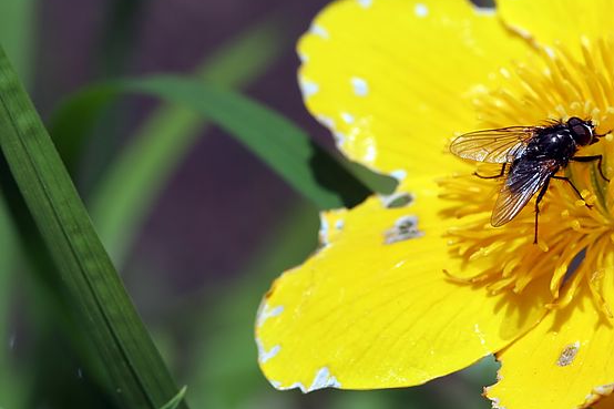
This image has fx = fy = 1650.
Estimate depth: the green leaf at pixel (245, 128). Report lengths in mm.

98

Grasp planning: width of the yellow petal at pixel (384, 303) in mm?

10

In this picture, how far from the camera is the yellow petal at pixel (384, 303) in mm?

90

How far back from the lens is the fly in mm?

89

